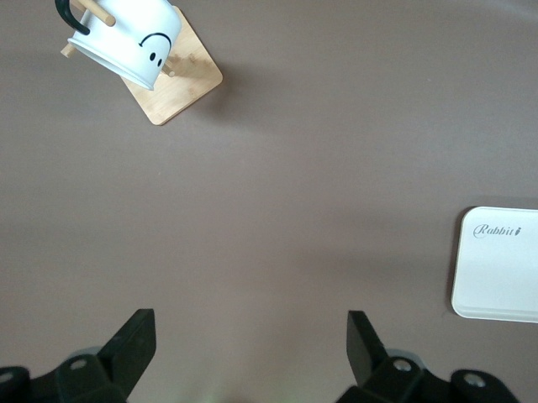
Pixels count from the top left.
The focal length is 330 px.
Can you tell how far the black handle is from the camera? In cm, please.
The distance between the lens and the black handle is 31.3 cm.

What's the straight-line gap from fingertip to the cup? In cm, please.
The gap between the jaw tips and the cup is about 30.9 cm.

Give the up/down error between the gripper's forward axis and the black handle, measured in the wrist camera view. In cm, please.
In the tool frame, the up-or-down offset from the tool line to the black handle is 21.7 cm up.

